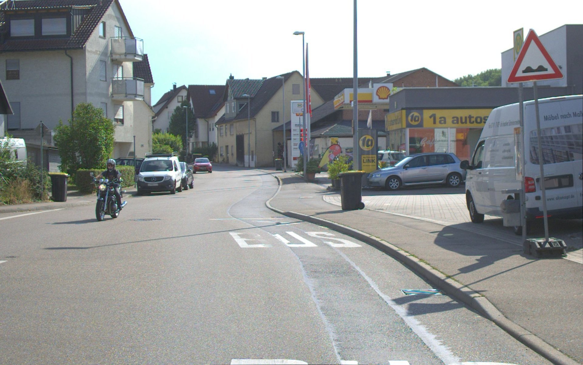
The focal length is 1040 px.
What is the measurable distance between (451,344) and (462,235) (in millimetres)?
10585

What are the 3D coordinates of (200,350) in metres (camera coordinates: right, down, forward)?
(-0.72, 1.39, 8.47)

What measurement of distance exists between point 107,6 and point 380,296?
200ft

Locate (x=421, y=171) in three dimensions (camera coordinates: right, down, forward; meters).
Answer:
(5.55, -0.33, 43.66)

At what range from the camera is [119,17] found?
70820 mm

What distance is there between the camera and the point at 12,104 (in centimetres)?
5677

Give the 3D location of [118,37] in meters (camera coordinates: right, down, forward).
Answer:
(-11.61, -9.51, 70.65)

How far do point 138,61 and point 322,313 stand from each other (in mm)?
65658

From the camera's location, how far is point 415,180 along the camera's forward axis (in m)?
43.6

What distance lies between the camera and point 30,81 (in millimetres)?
67630

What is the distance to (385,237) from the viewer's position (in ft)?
63.7

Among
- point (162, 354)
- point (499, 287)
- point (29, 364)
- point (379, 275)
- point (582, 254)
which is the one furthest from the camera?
point (582, 254)

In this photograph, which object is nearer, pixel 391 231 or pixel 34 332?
pixel 34 332

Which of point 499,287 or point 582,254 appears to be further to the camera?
point 582,254

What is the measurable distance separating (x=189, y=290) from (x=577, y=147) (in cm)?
888

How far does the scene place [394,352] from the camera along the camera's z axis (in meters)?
8.49

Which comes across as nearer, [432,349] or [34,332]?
[432,349]

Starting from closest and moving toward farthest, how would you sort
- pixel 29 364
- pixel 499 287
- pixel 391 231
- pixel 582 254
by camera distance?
pixel 29 364
pixel 499 287
pixel 582 254
pixel 391 231

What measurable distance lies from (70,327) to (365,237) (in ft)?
39.0

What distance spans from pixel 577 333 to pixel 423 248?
796cm

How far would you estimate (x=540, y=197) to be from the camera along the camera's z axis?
723 inches

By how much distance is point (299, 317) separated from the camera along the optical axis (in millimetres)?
10338

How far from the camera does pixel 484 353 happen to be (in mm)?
8598
